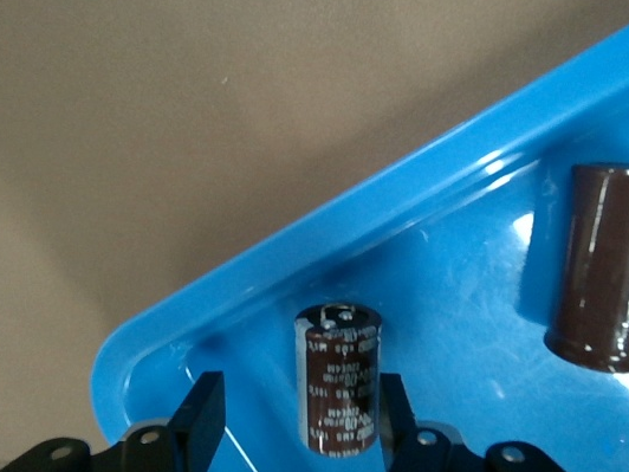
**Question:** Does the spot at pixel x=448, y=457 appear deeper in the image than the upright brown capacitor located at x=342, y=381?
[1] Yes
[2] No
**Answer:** 2

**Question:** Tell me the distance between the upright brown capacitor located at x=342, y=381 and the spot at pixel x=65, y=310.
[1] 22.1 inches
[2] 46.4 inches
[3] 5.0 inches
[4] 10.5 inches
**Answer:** 3

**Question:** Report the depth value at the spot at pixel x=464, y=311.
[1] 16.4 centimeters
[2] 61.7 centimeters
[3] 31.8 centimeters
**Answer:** 1

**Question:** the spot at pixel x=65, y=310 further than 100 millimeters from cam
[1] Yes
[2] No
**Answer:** 1

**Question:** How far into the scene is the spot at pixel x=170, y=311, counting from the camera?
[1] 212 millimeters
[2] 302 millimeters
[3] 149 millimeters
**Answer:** 3

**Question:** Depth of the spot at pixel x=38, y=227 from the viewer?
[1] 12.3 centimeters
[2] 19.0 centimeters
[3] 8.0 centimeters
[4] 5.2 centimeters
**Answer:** 2

